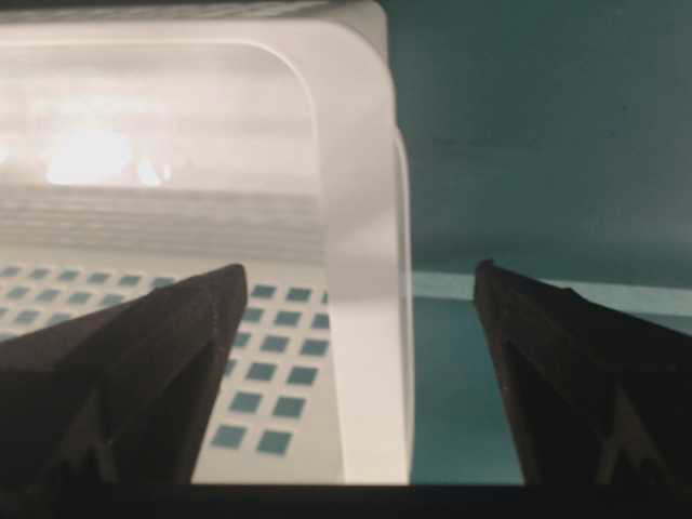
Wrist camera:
Estimate how far point (250,463) lies from point (168,94) in the physical scene. I need it in mm.
Straight line: 154 mm.
Judging from the image, how far is point (411,266) from point (679,276)? I need it in mm.
The distance is about 105 mm.
Quick one: depth of point (411,266)? I need it in mm.
Looks like 299 mm.
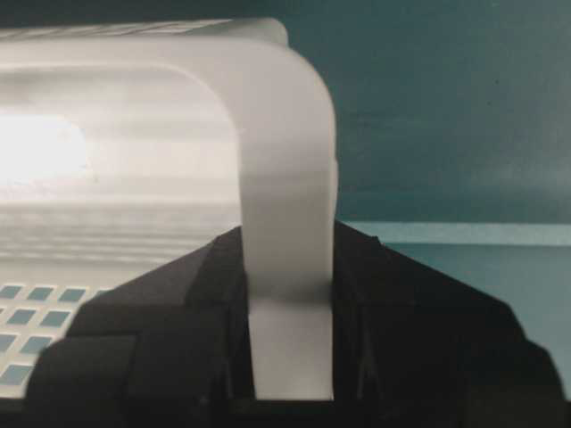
Estimate how far point (253,16) lies from point (508,41) in the physical scene. I need it in mm.
Straight line: 107 mm.
Judging from the image, how far is point (541,200) from point (287,309)? I need it in mm.
The distance is about 198 mm.
Quick one: depth of point (352,14)? I need it in mm.
Looks like 244 mm.
